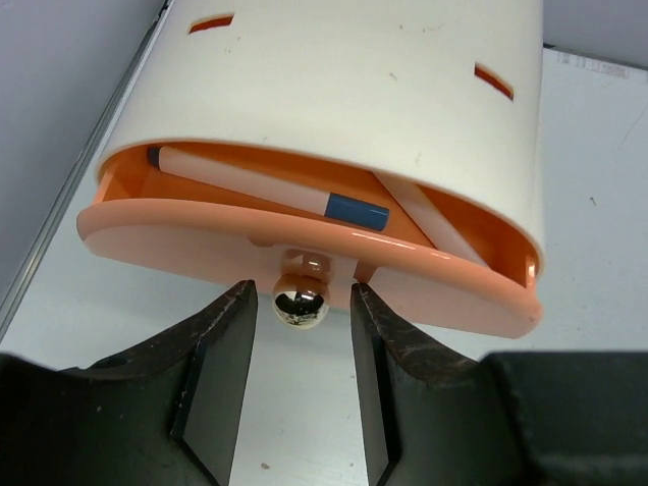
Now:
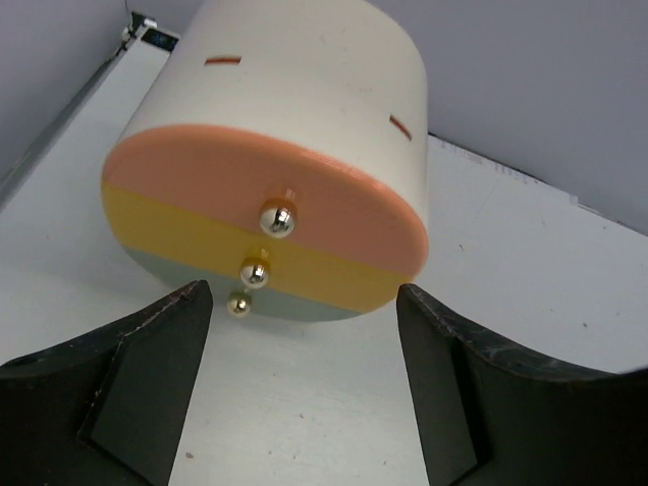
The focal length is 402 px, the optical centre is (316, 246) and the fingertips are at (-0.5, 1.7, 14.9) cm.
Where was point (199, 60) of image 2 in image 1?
[183, 28]
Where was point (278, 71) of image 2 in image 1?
[286, 28]
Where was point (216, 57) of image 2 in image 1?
[202, 20]
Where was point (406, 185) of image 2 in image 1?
[501, 186]
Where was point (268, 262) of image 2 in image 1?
[322, 280]
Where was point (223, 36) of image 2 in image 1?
out of view
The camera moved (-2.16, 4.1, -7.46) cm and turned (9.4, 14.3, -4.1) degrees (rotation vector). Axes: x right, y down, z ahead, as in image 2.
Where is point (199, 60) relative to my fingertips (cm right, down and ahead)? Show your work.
Same point in image 1: (183, 28)
Lens distortion: small
Corrected for the turn = (183, 28) rotated by (-9.4, -14.3, 4.1) degrees = (90, 75)
Parallax in x = 90 - 199 = -109 px
Pixels from centre = 90 - 316 = -226 px
Depth = (focal length * move right - pixels from centre * move ahead) / parallax = (402 * (-2.16) - (-226) * (-7.46)) / (-109) = (-868.32 - 1685.96) / (-109) = -2554.28 / (-109) = 23.4 cm
Right of the camera = (x - centre x) * depth / focal length = (199 - 316) * 23.4 / 402 = -6.8 cm
Down from the camera = (y - centre y) * depth / focal length = (60 - 246) * 23.4 / 402 = -10.8 cm
From the fingertips = (right, down, depth) - fingertips = (-6.8, -10.8, 23.4) - (-0.5, 1.7, 14.9) = (-6.3, -12.5, 8.5) cm
Between the fingers? no
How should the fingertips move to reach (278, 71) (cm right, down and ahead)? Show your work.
Same point in image 1: (286, 28)
Lens distortion: small
Corrected for the turn = (286, 28) rotated by (-9.4, -14.3, 4.1) degrees = (200, 95)
Parallax in x = 200 - 278 = -78 px
Pixels from centre = 200 - 316 = -116 px
Depth = (focal length * move right - pixels from centre * move ahead) / parallax = (402 * (-2.16) - (-116) * (-7.46)) / (-78) = (-868.32 - 865.36) / (-78) = -1733.68 / (-78) = 22.2 cm
Right of the camera = (x - centre x) * depth / focal length = (278 - 316) * 22.2 / 402 = -2.1 cm
Down from the camera = (y - centre y) * depth / focal length = (71 - 246) * 22.2 / 402 = -9.7 cm
From the fingertips = (right, down, depth) - fingertips = (-2.1, -9.7, 22.2) - (-0.5, 1.7, 14.9) = (-1.6, -11.4, 7.3) cm
Between the fingers? no
